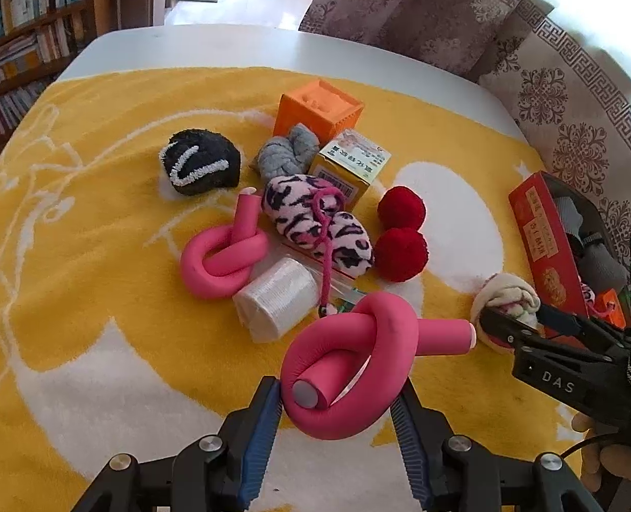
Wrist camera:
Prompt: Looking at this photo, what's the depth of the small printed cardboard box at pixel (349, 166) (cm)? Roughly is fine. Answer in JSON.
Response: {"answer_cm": 22}

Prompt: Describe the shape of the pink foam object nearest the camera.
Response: A thick tube tied in a knot

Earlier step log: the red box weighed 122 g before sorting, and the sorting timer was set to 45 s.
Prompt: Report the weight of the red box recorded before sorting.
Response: The red box weighed 122 g before sorting.

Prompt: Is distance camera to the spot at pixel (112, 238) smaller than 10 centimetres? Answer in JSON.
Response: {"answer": false}

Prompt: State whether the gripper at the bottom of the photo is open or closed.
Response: The gripper is open, with its two jaws spread apart around part of a pink foam knot.

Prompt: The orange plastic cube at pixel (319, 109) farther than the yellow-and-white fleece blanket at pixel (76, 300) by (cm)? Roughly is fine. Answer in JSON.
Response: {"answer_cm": 8}

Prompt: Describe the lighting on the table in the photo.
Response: The table is evenly lit by soft light, with brighter light coming in at the top of the photo.

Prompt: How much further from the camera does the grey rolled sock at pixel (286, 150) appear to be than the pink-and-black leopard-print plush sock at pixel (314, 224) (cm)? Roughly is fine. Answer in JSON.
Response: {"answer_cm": 3}

